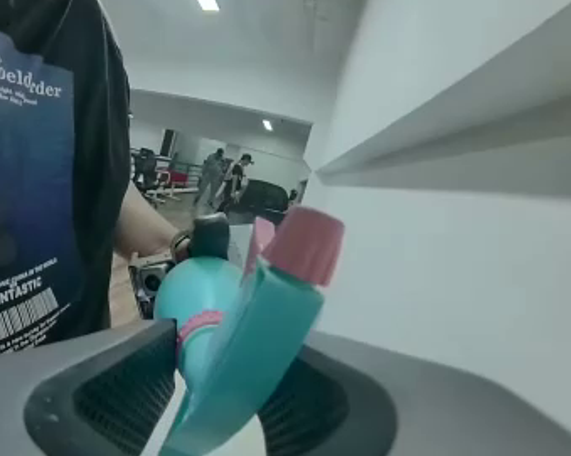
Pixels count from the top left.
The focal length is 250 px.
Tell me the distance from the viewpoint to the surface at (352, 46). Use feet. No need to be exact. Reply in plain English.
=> From where the picture was taken, the surface at (352, 46) is about 7 ft away.
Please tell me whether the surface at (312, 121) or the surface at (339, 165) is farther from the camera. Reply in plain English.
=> Checking the surface at (312, 121) against the surface at (339, 165), the farther from the camera turns out to be the surface at (312, 121).
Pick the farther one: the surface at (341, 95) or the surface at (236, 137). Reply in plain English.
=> Of the pair the surface at (341, 95) and the surface at (236, 137), the one farther out is the surface at (236, 137).
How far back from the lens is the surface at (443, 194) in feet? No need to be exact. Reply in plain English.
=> The photo places the surface at (443, 194) at a depth of 2 ft.
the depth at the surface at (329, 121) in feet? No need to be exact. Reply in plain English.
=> Relative to the camera, the surface at (329, 121) sits at a depth of 11 ft.
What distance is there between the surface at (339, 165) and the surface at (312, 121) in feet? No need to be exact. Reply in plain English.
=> The real-world distance between the surface at (339, 165) and the surface at (312, 121) is approximately 5 ft.
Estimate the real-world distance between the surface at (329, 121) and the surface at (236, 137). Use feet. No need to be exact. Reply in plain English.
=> The Euclidean distance from the surface at (329, 121) to the surface at (236, 137) measures 8 ft.
